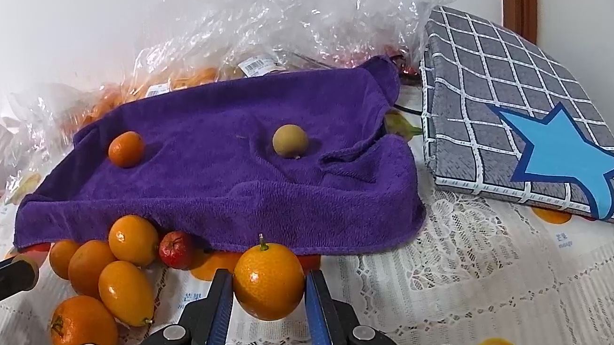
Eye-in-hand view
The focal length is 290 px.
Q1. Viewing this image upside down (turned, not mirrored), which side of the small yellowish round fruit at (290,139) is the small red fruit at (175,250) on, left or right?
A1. right

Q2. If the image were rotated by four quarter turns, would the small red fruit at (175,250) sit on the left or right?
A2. left

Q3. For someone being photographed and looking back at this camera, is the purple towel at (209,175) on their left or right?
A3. right

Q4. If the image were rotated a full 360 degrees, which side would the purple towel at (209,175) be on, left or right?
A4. left

